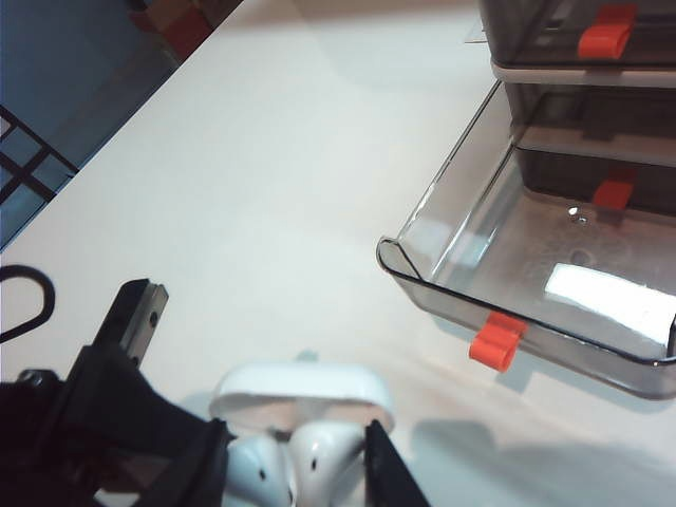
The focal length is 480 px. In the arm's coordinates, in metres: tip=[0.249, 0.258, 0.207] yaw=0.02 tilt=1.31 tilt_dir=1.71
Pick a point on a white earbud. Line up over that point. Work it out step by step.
White earbud: pixel (317, 465)
Going straight down, the gripper lands at: (320, 455)
Offset right in the picture ~ -0.001 m
Offset up in the picture ~ -0.001 m
Picture right, in the arm's axes = (cos(yaw), sin(yaw)) = (cos(0.02), sin(0.02)) = (1.000, 0.020)
Picture up, in the arm's axes = (-sin(yaw), cos(yaw)) = (-0.020, 1.000)
Move = offset right * picture right + offset up * picture up = -0.001 * (1.000, 0.020) + (-0.001) * (-0.020, 1.000) = (-0.001, -0.001) m
Target = tip + move = (0.249, 0.258) + (-0.001, -0.001) = (0.248, 0.257) m
Length of the move = sqrt((-0.001)**2 + (-0.001)**2) = 0.001 m
Lined up to begin with (within 0.02 m)? 0.001 < 0.02, so yes
